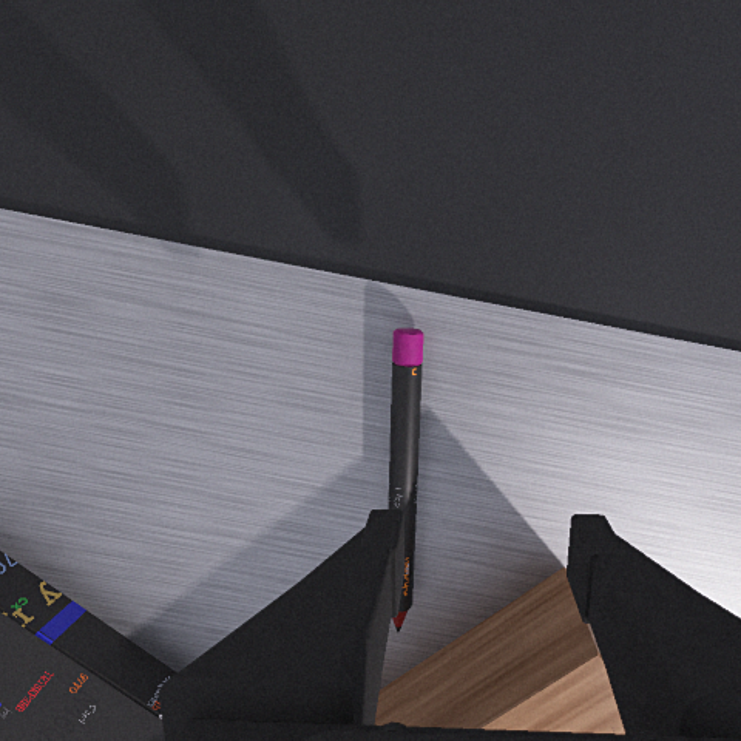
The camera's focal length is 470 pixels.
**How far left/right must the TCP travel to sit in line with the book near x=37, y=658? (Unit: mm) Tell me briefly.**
Around 168 mm left.

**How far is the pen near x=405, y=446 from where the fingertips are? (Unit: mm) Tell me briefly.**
I'd put it at 51 mm.

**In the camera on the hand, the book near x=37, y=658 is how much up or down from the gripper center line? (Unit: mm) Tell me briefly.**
I'd say 74 mm down.

